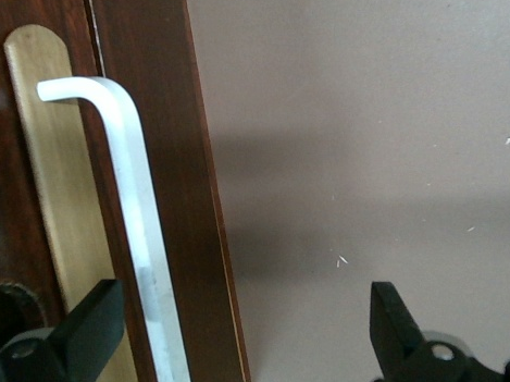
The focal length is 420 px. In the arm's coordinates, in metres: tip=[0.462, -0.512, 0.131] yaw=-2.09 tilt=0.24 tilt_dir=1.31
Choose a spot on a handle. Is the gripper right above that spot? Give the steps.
Handle: pixel (113, 102)
Going straight down, the gripper lands at: (304, 202)
Offset right in the picture ≈ -0.040 m
Offset up in the picture ≈ 0.080 m
Picture right, in the arm's axes = (cos(yaw), sin(yaw)) = (cos(-2.09), sin(-2.09)) = (-0.496, -0.868)
Picture up, in the arm's axes = (-sin(yaw), cos(yaw)) = (0.868, -0.496)
Move = offset right × picture right + offset up × picture up = -0.040 × (-0.496, -0.868) + 0.080 × (0.868, -0.496) = (0.089, -0.005) m
New position = tip + move = (0.462, -0.512) + (0.089, -0.005) = (0.551, -0.517) m
Distance to move = √(0.089² + (-0.005)²) = 0.089 m
Lined up (within 0.02 m)? 0.089 ≥ 0.02, so no
